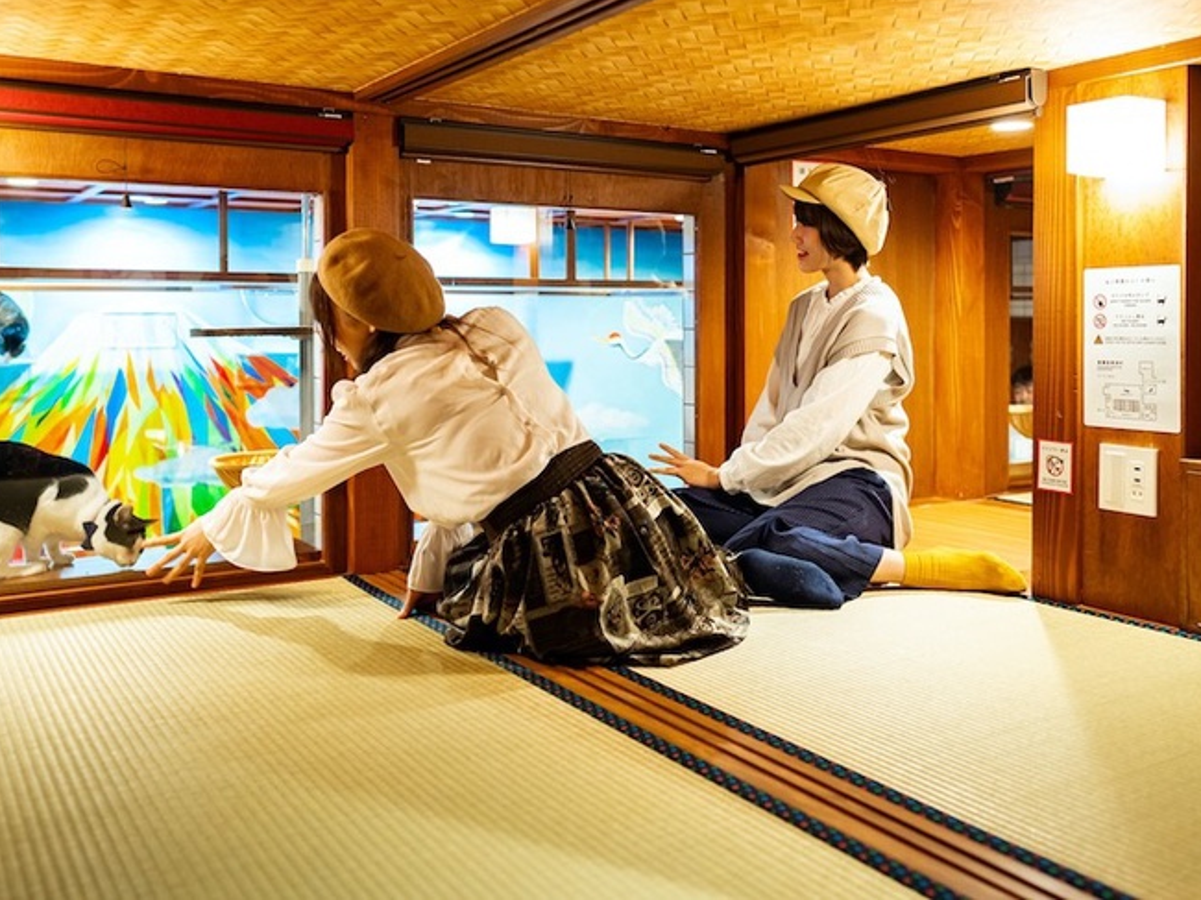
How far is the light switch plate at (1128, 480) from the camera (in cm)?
337.9
